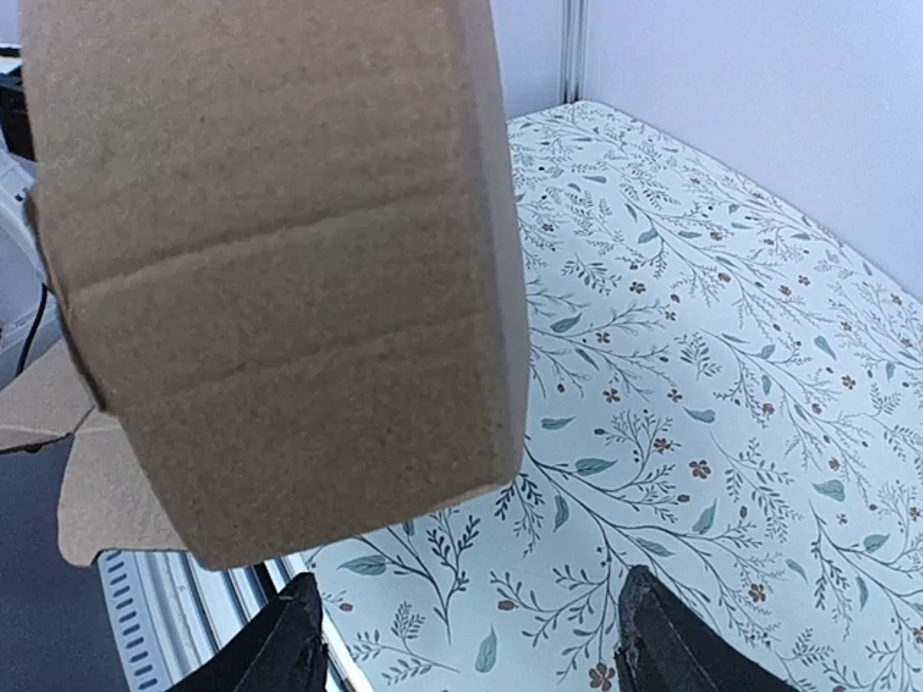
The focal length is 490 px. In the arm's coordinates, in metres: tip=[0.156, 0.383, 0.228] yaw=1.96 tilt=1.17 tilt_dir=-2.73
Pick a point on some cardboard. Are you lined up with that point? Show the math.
Cardboard: at (280, 237)
Where the gripper would land if lowered straight down: (494, 668)
Error right in the image ≈ -0.015 m
Error up in the image ≈ 0.020 m
Image right, in the arm's axes = (cos(yaw), sin(yaw)) = (cos(1.96), sin(1.96)) = (-0.379, 0.925)
Image up, in the arm's axes = (-sin(yaw), cos(yaw)) = (-0.925, -0.379)
Move = error right × image right + error up × image up = -0.015 × (-0.379, 0.925) + 0.020 × (-0.925, -0.379) = (-0.013, -0.021) m
Goal = tip + move = (0.156, 0.383) + (-0.013, -0.021) = (0.143, 0.362) m
Distance to move = √((-0.013)² + (-0.021)²) = 0.025 m
Lined up (within 0.02 m)? 0.025 ≥ 0.02, so no
